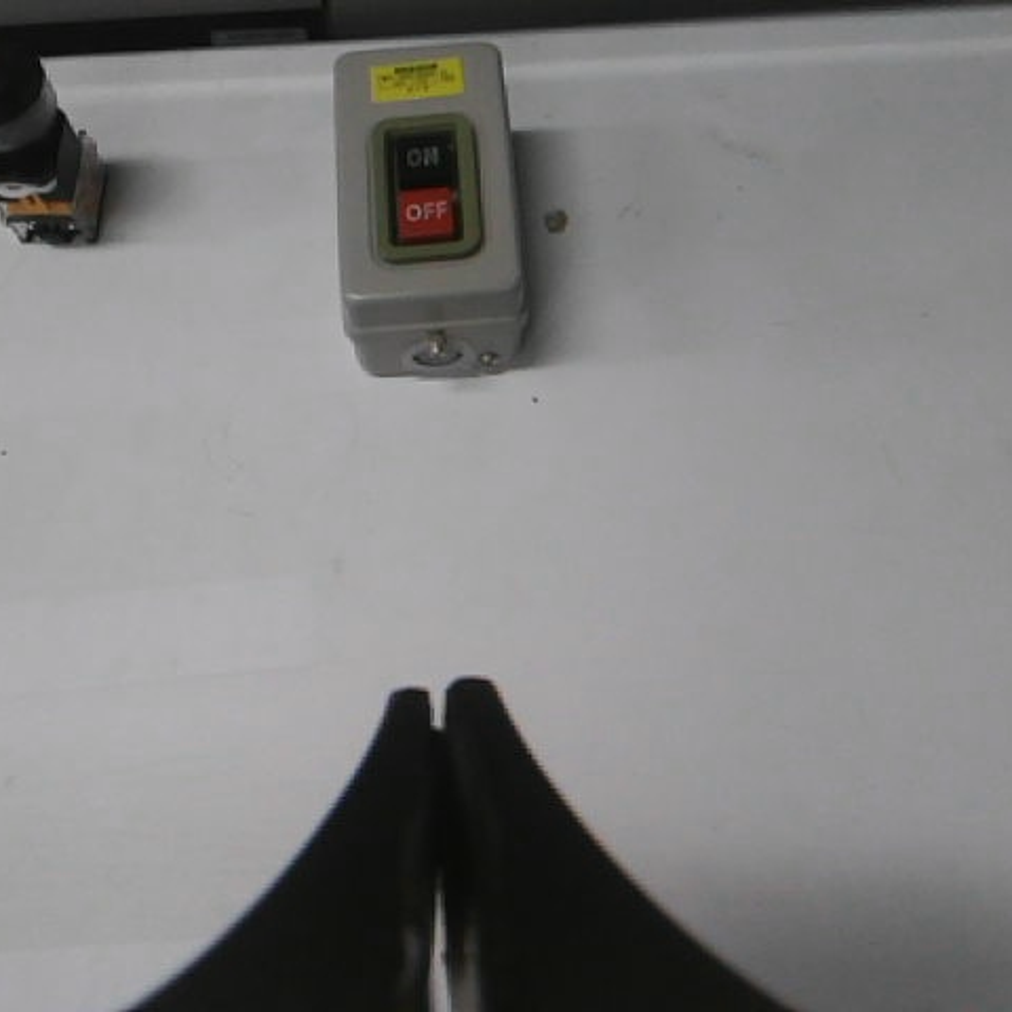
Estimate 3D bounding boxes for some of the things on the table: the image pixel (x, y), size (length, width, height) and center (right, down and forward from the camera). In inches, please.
1. gray switch box: [431, 270]; [3.9, 2.2, 2.1]; [-1.0, -3.8, 13.9] in

